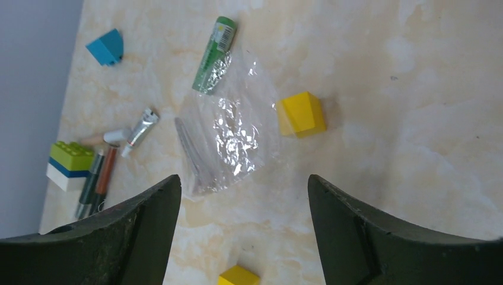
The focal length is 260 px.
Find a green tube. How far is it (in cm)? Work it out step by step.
Pixel: (215, 54)
Edges: (203, 92), (230, 19)
Apparent size = √((230 - 203)² + (92 - 19)²) = 78 px
Real size ≈ 6.9 cm
Distance from the camera = focal length · real size / apparent size = 260 · 6.9 / 78 = 23.0 cm
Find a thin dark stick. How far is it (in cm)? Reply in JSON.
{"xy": [189, 151], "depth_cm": 25.7}
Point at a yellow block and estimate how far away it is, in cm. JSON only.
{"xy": [301, 114], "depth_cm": 17.0}
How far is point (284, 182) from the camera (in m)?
0.20
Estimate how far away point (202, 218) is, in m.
0.24
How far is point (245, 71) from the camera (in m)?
0.23
